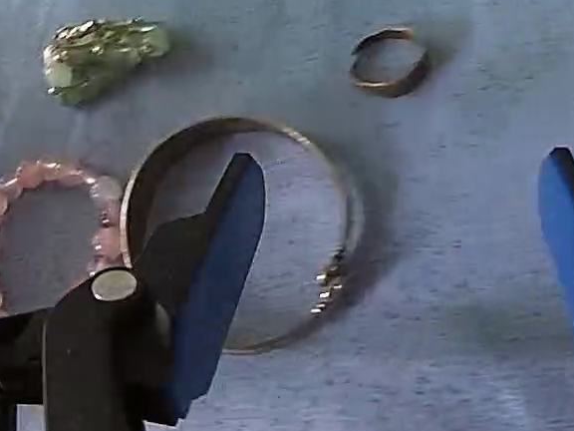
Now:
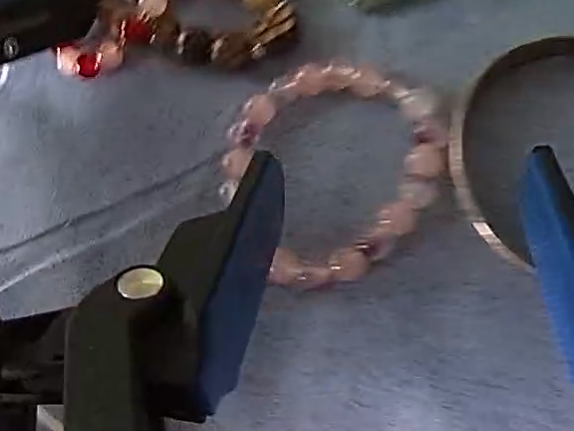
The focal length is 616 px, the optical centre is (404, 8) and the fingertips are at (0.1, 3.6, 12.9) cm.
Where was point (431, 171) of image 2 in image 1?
[110, 251]
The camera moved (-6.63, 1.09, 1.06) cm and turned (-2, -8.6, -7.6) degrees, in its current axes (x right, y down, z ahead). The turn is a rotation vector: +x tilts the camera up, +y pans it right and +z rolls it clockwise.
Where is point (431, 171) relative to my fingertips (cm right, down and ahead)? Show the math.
Match in image 1: (110, 251)
Lens distortion: too large to triangulate
Depth ≈ 13.9 cm
Right of the camera = (x - centre x) × depth / focal length = (431 - 404) × 13.9 / 616 = 0.6 cm
Down from the camera = (y - centre y) × depth / focal length = (171 - 8) × 13.9 / 616 = 3.7 cm
From the fingertips = (right, down, depth) - fingertips = (0.6, 3.7, 13.9) - (0.1, 3.6, 12.9) = (0.5, 0.1, 1.0) cm
If I closed now, would that point be between the fingertips? maybe
